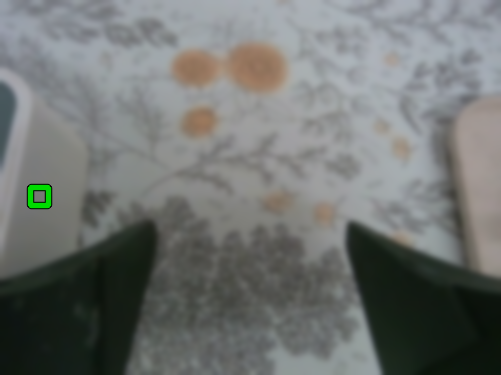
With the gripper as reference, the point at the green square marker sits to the left.
